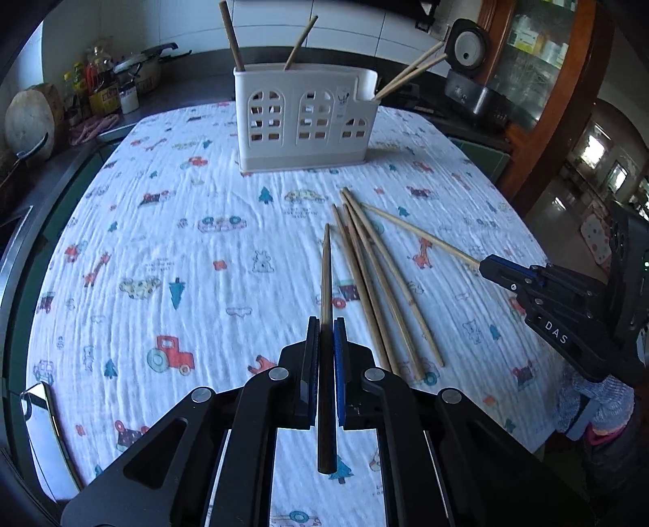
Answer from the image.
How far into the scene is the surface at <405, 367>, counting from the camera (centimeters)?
19.2 cm from the camera.
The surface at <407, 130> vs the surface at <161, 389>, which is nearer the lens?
That would be the surface at <161, 389>.
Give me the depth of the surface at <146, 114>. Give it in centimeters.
The depth is 48.7 cm.
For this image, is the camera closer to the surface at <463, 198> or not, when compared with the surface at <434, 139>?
Yes
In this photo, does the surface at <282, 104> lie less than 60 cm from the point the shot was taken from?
Yes
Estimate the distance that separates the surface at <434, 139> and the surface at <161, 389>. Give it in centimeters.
Approximately 67.1 cm.
